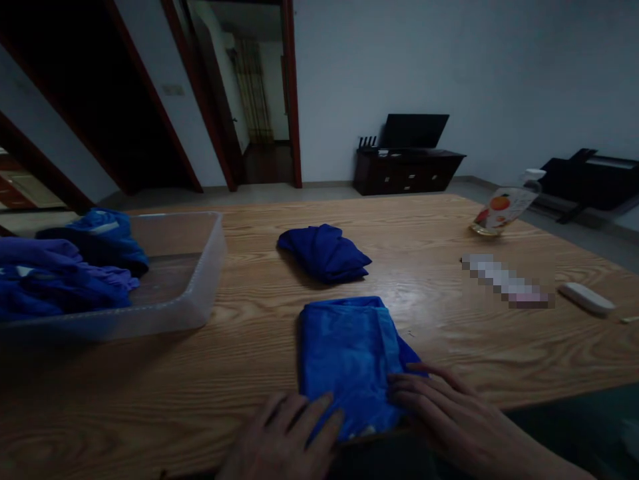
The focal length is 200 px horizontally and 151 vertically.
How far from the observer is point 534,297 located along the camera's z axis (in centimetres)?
43.2

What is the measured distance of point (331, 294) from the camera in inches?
16.46

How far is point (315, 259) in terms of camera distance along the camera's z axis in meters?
0.438

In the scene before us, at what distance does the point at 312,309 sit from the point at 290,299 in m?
0.082

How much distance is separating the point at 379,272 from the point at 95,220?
59.4 centimetres

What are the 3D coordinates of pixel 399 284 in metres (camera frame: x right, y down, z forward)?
(0.173, 0.128, 0.445)

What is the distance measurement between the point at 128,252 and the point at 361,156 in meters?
2.439

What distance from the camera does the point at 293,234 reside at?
0.505 m

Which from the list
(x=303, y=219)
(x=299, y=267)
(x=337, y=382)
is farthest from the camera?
(x=303, y=219)

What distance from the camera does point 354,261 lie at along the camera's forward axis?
0.436 meters

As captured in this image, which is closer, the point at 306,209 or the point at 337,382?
the point at 337,382

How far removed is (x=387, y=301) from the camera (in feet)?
1.329

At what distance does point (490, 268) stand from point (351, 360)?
427 millimetres

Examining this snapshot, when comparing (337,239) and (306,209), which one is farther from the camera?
(306,209)

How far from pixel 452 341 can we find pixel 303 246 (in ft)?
1.154

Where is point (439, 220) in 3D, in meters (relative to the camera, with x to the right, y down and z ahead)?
(0.406, -0.086, 0.696)

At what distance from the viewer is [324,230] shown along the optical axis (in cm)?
49.3

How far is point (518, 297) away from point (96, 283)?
0.834 metres

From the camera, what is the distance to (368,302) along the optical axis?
0.379 metres

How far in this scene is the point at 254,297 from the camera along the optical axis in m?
0.406

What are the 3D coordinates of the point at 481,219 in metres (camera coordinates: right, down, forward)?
(0.480, -0.079, 0.613)

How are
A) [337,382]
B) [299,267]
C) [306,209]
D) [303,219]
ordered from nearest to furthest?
1. [337,382]
2. [299,267]
3. [303,219]
4. [306,209]
